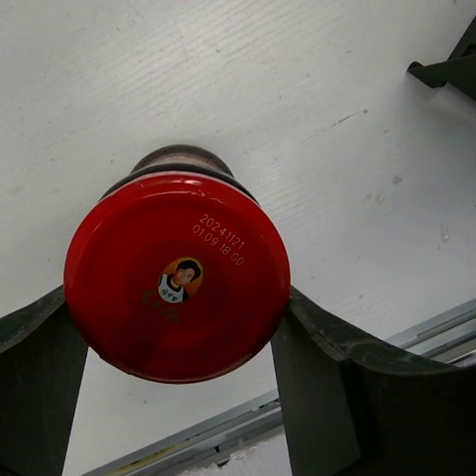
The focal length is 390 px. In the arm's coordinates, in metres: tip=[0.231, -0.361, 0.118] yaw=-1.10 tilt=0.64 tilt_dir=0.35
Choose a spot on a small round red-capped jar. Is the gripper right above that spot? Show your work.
Small round red-capped jar: pixel (178, 288)
Going straight down, the gripper lands at: (180, 285)
Error right in the picture ≈ -0.002 m
Error up in the picture ≈ 0.013 m
Picture right, in the arm's axes = (cos(yaw), sin(yaw)) = (cos(-1.10), sin(-1.10)) = (0.454, -0.891)
Picture up, in the arm's axes = (-sin(yaw), cos(yaw)) = (0.891, 0.454)
Move = error right · picture right + error up · picture up = -0.002 · (0.454, -0.891) + 0.013 · (0.891, 0.454) = (0.011, 0.008) m
New position = tip + move = (0.231, -0.361) + (0.011, 0.008) = (0.242, -0.353) m
Length of the move = √(0.011² + 0.008²) = 0.014 m
Lined up (within 0.02 m)? 0.014 < 0.02, so yes
